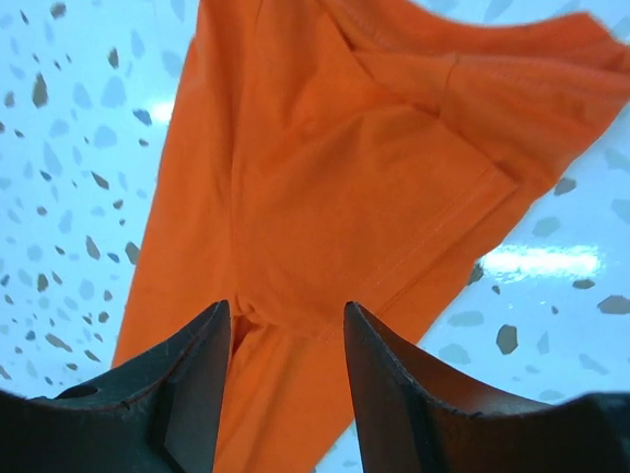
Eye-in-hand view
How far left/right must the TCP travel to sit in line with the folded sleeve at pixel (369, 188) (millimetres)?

right by 48 millimetres

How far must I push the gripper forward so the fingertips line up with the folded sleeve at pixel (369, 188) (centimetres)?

11 centimetres

